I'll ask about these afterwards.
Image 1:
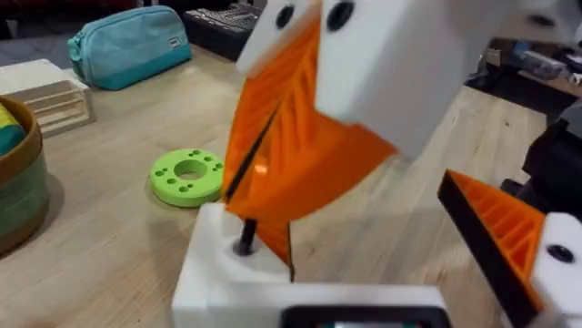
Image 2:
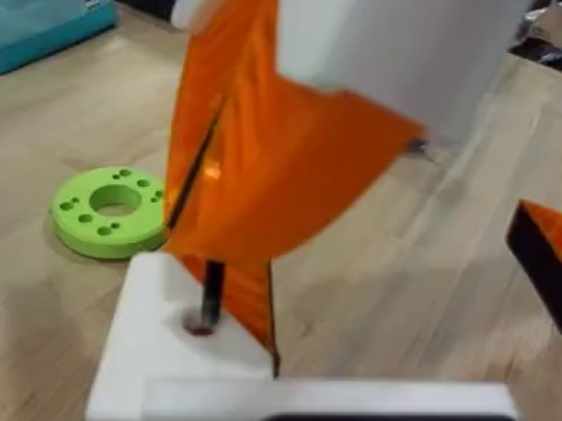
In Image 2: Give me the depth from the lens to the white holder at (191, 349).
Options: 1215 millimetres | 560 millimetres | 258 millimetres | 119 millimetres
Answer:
119 millimetres
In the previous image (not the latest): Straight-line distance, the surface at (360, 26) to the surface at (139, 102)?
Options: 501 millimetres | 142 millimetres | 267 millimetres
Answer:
501 millimetres
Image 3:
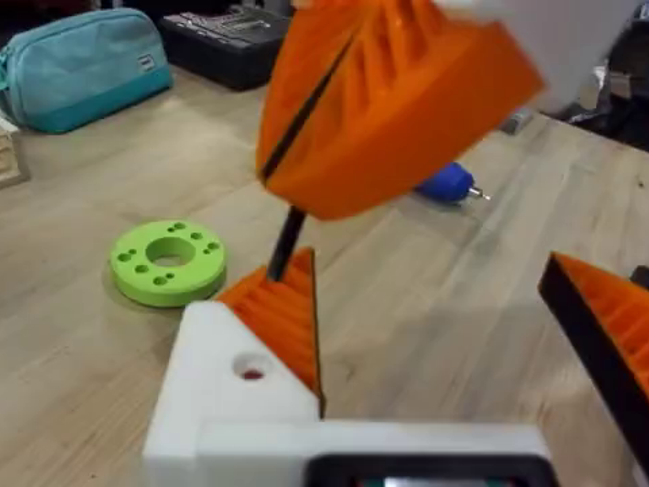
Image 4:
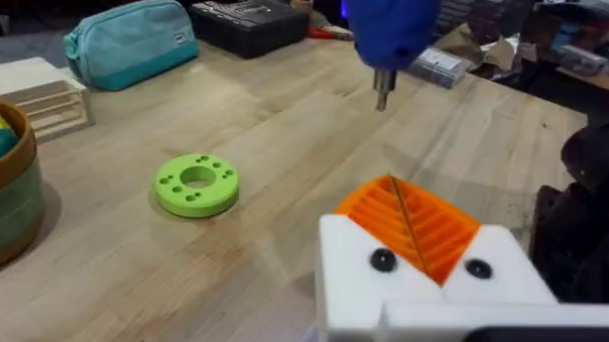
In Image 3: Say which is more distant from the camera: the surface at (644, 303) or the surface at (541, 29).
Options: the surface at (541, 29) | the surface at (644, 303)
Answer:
the surface at (644, 303)
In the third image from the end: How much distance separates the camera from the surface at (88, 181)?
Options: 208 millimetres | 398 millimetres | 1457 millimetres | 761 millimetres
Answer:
398 millimetres
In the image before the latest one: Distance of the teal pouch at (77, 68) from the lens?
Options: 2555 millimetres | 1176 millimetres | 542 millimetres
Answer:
542 millimetres
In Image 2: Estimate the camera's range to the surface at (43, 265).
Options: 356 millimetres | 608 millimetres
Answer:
356 millimetres
